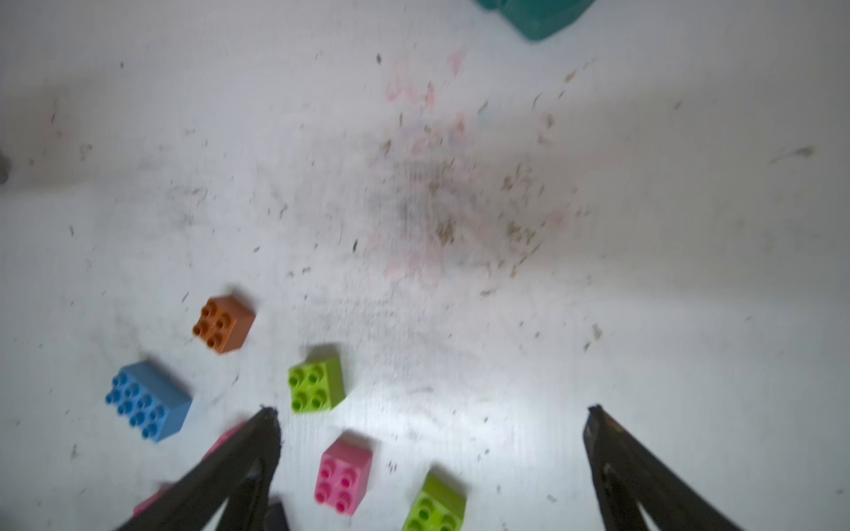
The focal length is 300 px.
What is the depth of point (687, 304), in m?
0.186
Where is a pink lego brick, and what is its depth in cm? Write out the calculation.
Pixel: (346, 461)
Opposite edges: (318, 472), (367, 482)
Apparent span = √((367 - 318)² + (482 - 472)²) = 50 px
Actual span ≈ 3.6 cm
Depth = focal length · actual span / apparent span = 300 · 3.6 / 50 = 21.6 cm
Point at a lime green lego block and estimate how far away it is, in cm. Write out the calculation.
Pixel: (317, 390)
Opposite edges: (290, 389), (342, 382)
Apparent span = √((342 - 290)² + (389 - 382)²) = 52 px
Actual span ≈ 3.8 cm
Depth = focal length · actual span / apparent span = 300 · 3.8 / 52 = 21.9 cm
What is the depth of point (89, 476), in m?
0.281
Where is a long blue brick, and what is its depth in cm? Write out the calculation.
Pixel: (146, 397)
Opposite edges: (116, 374), (180, 429)
Apparent span = √((180 - 116)² + (429 - 374)²) = 84 px
Actual span ≈ 6.9 cm
Depth = focal length · actual span / apparent span = 300 · 6.9 / 84 = 24.6 cm
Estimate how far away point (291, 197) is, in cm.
25.1
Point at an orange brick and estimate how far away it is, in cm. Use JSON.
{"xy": [226, 321], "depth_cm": 23.3}
